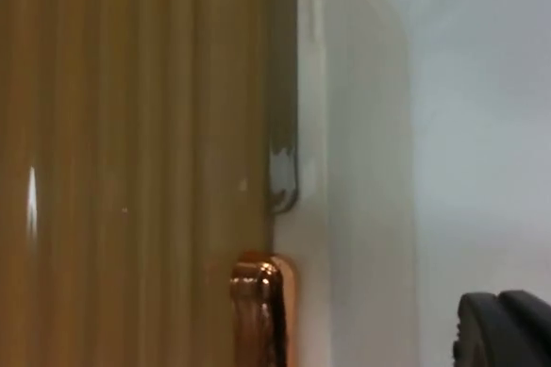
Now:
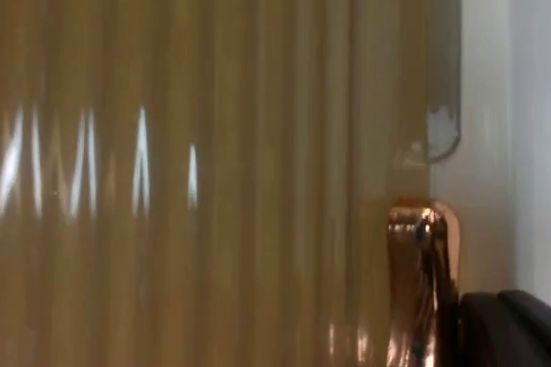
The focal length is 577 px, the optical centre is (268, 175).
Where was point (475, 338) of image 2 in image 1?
on the gripper
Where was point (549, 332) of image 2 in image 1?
on the gripper
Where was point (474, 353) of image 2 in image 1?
on the gripper
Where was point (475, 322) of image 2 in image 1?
on the gripper
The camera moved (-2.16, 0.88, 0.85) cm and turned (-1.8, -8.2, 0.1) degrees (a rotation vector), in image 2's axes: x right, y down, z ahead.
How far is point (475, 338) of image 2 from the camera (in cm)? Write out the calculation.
Same point in image 1: it moves with the camera, so can't triangulate
Estimated depth ≈ 10.7 cm
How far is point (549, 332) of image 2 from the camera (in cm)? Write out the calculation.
Same point in image 1: it moves with the camera, so can't triangulate
Estimated depth ≈ 9.7 cm
